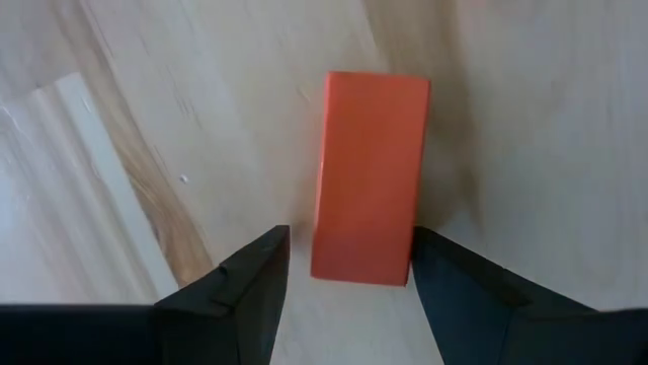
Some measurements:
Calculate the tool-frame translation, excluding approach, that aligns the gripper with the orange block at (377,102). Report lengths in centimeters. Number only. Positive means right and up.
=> (+0.4, +4.6)
